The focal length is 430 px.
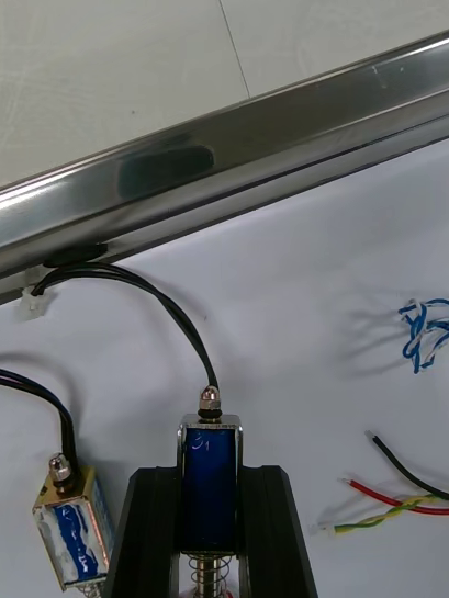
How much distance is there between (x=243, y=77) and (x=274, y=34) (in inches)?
0.57

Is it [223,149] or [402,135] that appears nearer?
[223,149]

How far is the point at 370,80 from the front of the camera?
0.09 meters

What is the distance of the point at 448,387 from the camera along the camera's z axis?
0.14 m

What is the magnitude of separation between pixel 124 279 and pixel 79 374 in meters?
0.03

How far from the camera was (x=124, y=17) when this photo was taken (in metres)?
0.11

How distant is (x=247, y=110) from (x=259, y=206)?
0.04 meters

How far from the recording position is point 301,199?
4.87 inches

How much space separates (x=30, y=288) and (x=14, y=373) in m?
0.02

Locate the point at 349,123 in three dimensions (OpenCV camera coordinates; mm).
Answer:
(27, -38, 92)

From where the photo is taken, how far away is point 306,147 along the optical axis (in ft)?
0.31

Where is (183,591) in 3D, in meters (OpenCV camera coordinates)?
(-0.014, 0.097, 0.146)

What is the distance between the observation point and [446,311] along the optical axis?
137mm

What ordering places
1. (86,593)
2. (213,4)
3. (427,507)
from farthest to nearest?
(427,507) → (86,593) → (213,4)

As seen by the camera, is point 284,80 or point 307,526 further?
point 307,526

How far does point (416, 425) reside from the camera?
14.5 centimetres

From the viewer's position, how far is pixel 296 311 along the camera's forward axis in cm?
13.1

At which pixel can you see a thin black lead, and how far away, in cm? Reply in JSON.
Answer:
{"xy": [163, 295], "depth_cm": 12.4}
